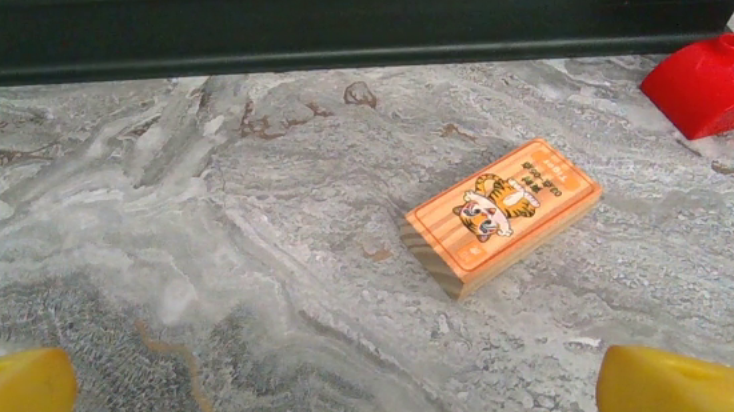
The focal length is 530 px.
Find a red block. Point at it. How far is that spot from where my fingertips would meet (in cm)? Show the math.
Where the fingertips would meet: at (332, 378), depth ~ 9.3 cm
Red block: at (699, 82), depth ~ 19.7 cm
Ahead = object depth - fingertip depth = 19.7 - 9.3 = 10.4 cm
Right of the fingertips ~ 14.1 cm
Down from the fingertips ~ -7.3 cm
Straight-line distance = sqrt(ahead**2 + right**2 + down**2) = sqrt(10.4**2 + 14.1**2 + (-7.3)**2) = 19.0 cm
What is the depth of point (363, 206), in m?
0.186
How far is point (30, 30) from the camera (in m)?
0.212
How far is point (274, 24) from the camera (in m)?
0.216
